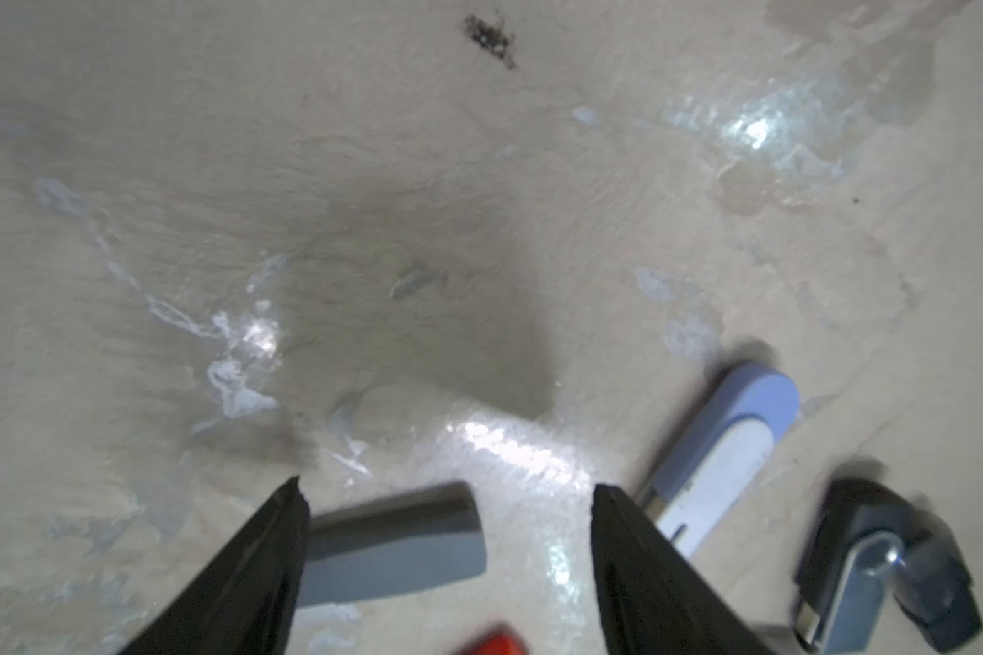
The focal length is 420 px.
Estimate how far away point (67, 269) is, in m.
0.087
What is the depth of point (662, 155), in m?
0.098
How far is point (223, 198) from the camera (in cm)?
8.8
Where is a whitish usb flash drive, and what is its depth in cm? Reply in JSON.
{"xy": [721, 452], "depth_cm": 10.7}
